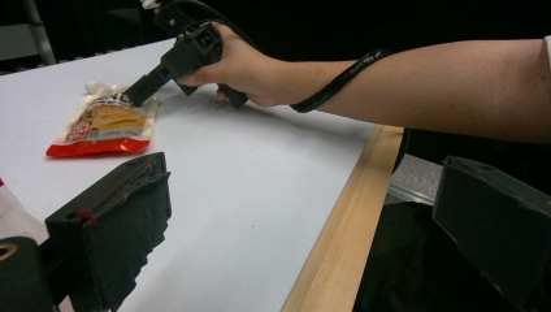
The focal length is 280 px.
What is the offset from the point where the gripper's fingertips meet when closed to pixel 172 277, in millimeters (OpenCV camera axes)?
(-80, 75, 78)

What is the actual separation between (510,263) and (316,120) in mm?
353

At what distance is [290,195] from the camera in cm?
27.3

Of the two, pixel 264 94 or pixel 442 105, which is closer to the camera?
pixel 442 105

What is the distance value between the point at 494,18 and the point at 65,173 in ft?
3.260

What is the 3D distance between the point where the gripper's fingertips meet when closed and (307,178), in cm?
18.6

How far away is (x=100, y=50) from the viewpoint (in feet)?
7.289

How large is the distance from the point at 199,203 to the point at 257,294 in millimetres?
97

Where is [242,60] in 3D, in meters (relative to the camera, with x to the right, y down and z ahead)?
(-0.040, -0.115, 0.338)

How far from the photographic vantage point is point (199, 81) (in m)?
0.348

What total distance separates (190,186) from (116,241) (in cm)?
20.6

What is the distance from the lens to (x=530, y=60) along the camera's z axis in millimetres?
246

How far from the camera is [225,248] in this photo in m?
0.215

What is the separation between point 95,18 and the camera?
82.52 inches

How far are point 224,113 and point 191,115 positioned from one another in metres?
0.044

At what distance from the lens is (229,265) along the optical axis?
0.670 feet

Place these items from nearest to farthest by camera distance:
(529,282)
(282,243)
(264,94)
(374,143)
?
1. (529,282)
2. (282,243)
3. (264,94)
4. (374,143)

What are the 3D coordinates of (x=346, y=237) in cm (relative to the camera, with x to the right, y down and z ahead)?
(6.7, 7.6, 26.6)

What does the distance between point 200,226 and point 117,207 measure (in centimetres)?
17.3

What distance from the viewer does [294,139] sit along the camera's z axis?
0.359 m

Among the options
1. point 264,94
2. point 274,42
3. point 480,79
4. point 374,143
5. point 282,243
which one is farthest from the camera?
point 274,42

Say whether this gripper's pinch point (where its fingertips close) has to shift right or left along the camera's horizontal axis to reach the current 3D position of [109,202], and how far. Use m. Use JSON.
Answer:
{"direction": "left", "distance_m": 0.047}

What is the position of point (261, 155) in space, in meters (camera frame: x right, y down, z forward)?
(-0.016, -0.002, 0.322)

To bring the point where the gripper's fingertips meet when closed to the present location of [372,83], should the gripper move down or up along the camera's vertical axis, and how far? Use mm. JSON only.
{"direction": "up", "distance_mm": 85}

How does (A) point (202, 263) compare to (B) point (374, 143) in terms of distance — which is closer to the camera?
(A) point (202, 263)

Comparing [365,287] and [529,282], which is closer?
[529,282]

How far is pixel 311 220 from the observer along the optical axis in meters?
0.250
